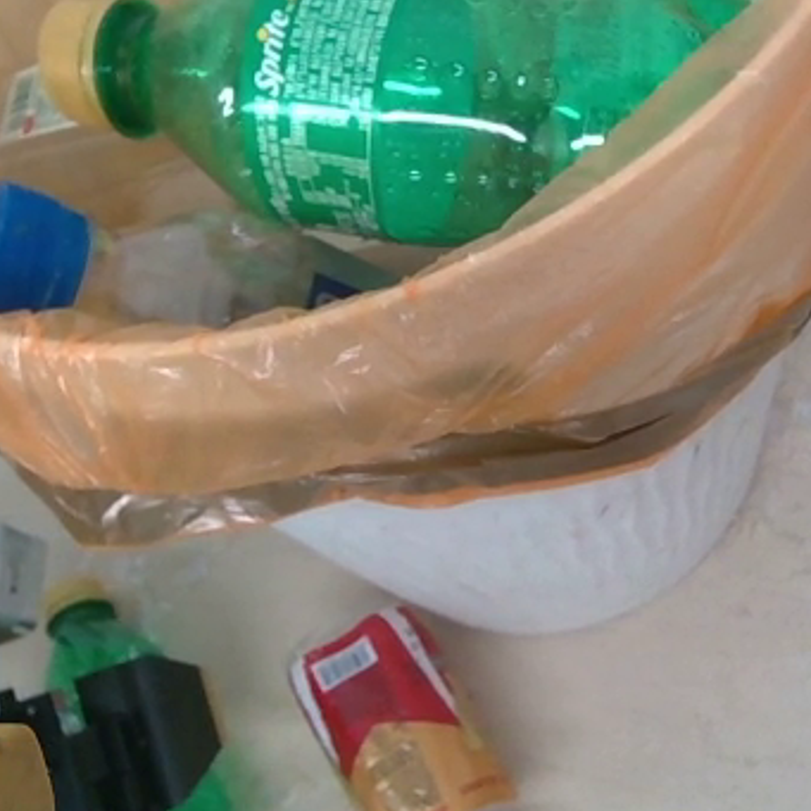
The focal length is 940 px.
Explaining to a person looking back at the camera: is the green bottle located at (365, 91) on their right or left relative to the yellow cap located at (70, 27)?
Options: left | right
left
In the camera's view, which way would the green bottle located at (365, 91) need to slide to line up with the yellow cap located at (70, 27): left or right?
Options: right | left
left
